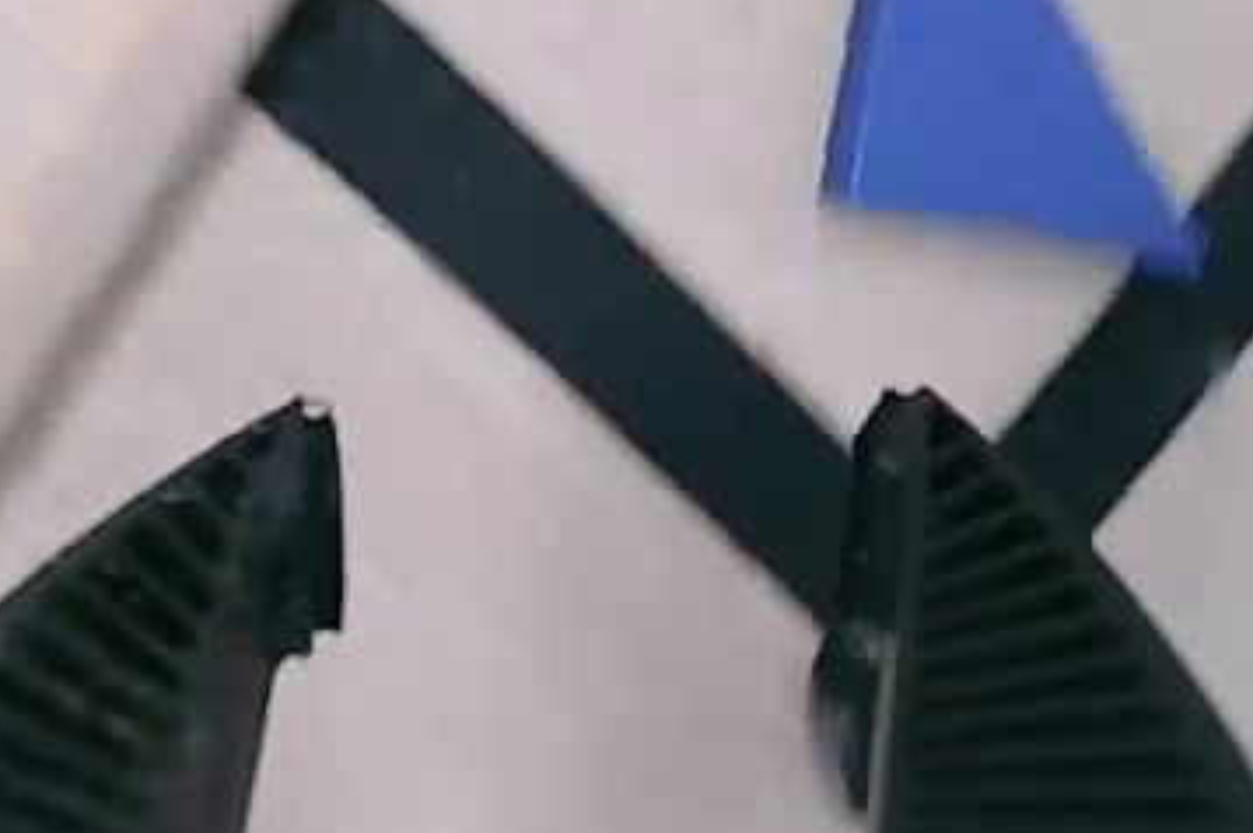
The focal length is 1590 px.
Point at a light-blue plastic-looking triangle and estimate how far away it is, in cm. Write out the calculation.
Position in the image: (978, 110)
Edges: (827, 162), (1068, 18)
Apparent span = √((1068 − 827)² + (162 − 18)²) = 281 px
Actual span ≈ 3.2 cm
Depth = focal length × actual span / apparent span = 1590 × 3.2 / 281 = 18.1 cm
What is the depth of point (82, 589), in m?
0.104
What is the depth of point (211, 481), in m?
0.115
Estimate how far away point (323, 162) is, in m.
0.181
